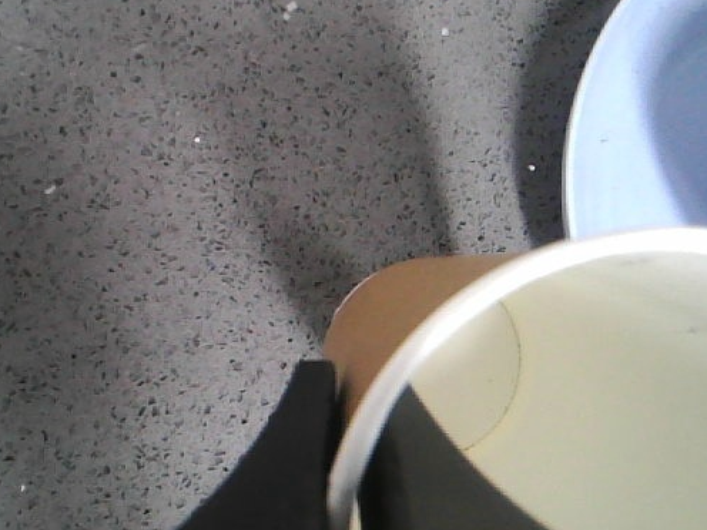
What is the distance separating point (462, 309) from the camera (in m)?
0.086

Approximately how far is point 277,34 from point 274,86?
19 mm

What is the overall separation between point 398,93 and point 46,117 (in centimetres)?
11.9

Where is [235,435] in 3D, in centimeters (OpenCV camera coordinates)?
(-3.8, 5.5, 23.2)

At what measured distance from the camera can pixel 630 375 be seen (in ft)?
0.514

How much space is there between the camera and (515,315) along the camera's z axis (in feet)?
0.661

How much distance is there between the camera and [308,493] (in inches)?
3.08

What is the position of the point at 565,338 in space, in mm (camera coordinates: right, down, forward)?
(53, 18, 178)

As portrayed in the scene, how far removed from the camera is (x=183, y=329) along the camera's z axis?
0.761 ft

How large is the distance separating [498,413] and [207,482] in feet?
0.312

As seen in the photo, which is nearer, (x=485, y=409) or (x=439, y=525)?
(x=439, y=525)

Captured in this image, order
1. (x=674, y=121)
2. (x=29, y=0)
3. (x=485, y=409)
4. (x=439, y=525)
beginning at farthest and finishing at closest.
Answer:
1. (x=674, y=121)
2. (x=29, y=0)
3. (x=485, y=409)
4. (x=439, y=525)

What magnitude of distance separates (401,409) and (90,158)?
0.567 ft

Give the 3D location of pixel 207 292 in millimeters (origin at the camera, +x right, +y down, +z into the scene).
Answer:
(-48, 9, 234)

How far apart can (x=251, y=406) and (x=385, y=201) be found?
82 millimetres

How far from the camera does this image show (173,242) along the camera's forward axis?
0.233 metres

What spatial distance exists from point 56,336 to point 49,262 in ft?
0.078

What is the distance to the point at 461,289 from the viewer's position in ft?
0.301

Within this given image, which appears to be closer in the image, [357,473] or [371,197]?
[357,473]

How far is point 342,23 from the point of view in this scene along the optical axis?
24.7cm

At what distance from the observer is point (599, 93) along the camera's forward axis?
24.2 cm

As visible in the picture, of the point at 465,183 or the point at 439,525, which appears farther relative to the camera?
the point at 465,183

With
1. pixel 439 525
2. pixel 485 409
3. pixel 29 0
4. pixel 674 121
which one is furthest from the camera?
pixel 674 121
